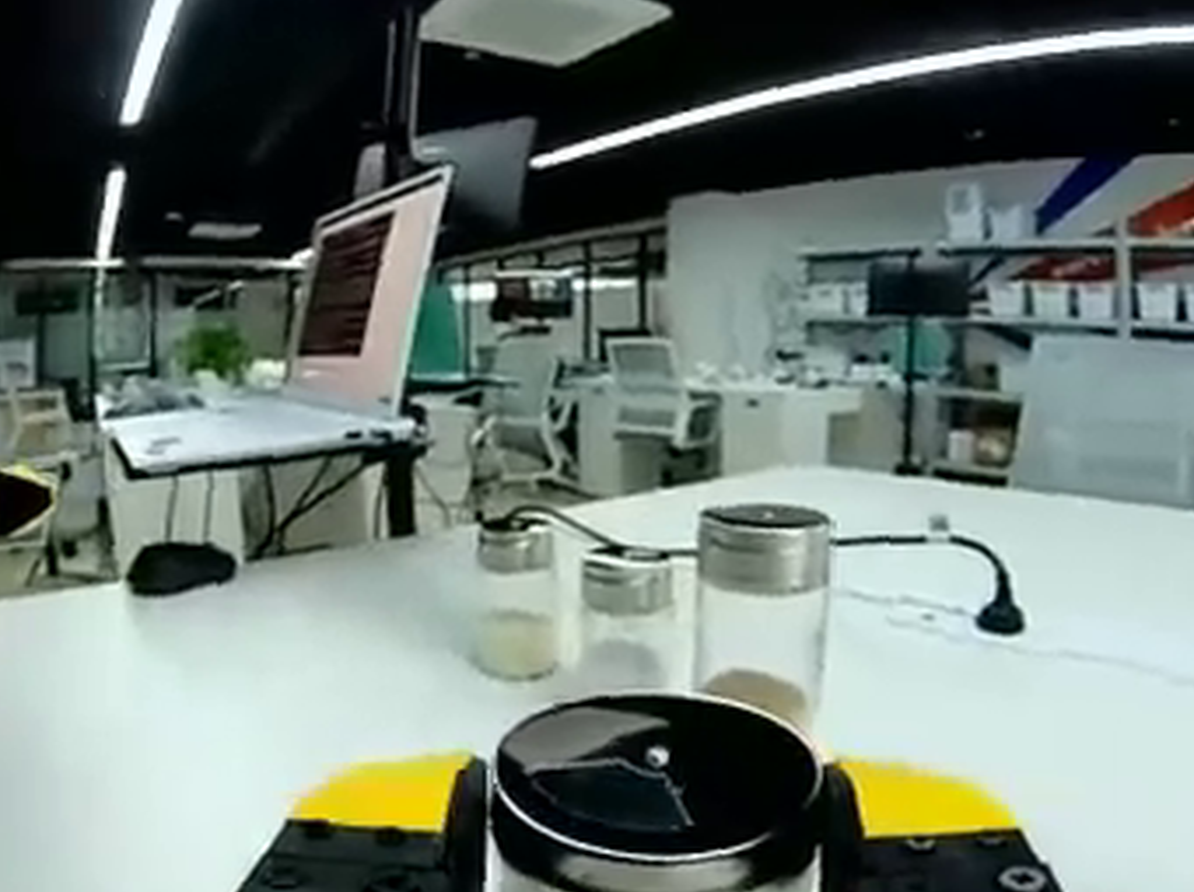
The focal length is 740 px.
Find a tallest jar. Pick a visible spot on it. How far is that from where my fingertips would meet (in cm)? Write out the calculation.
Where the fingertips would meet: pixel (718, 731), depth ≈ 12.8 cm
Tallest jar: pixel (761, 554), depth ≈ 27.6 cm
Forward = object depth − fingertip depth = 27.6 − 12.8 = 14.8 cm
Right of the fingertips ≈ 2.8 cm
Down from the fingertips ≈ -0.8 cm
Straight-line distance = √(forward² + right² + down²) = √(14.8² + 2.8² + (-0.8)²) = 15.1 cm
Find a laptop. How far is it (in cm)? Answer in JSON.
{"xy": [341, 383], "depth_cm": 72.9}
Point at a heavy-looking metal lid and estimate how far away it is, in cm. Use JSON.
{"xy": [653, 820], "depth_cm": 10.1}
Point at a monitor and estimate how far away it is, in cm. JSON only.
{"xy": [372, 243], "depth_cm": 73.5}
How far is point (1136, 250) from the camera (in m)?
4.09
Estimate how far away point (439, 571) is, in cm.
61.5
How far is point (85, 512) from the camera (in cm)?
206.3
